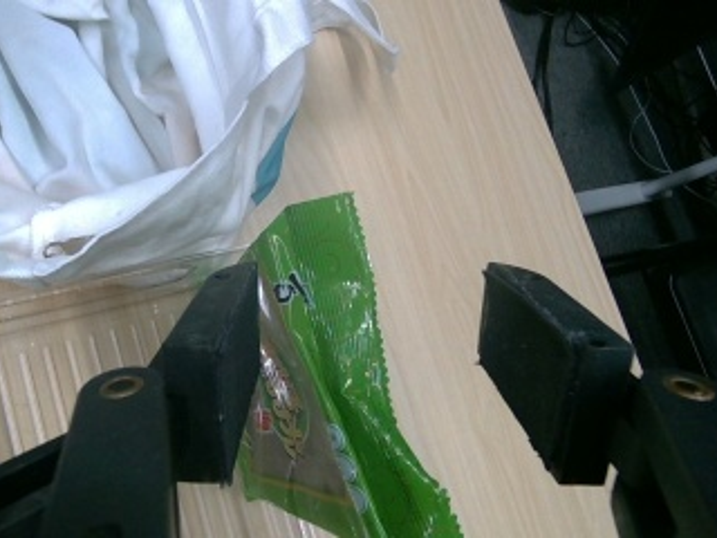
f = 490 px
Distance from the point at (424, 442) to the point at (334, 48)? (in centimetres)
28.2 centimeters

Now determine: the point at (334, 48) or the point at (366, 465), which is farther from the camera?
The point at (334, 48)

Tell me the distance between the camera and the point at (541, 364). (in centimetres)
8.2 centimeters

